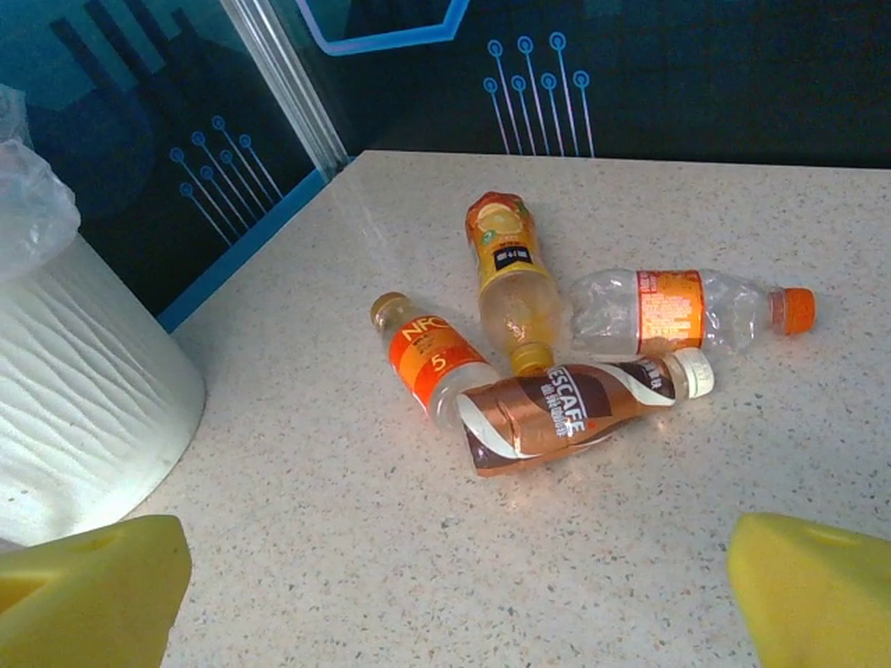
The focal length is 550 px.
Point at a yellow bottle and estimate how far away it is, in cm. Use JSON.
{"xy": [521, 306], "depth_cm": 39.8}
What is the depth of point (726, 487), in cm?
31.8
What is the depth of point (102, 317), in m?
0.42
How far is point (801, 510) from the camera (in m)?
0.30
